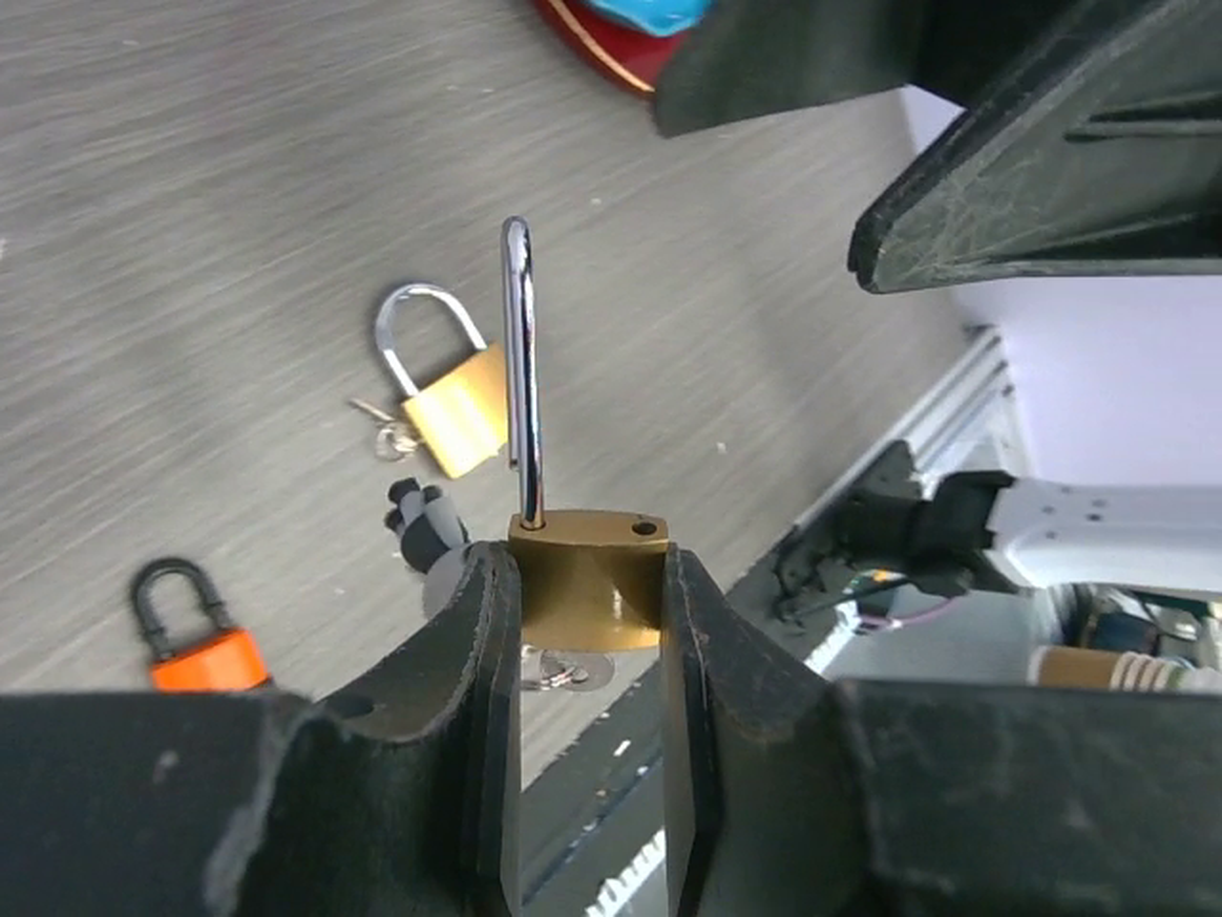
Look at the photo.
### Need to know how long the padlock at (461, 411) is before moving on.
I'd guess 10.2cm.

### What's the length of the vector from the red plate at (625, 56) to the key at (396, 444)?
Looks like 28.8cm.

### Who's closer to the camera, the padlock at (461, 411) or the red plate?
That would be the padlock.

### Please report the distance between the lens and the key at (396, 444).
It's 40.2cm away.

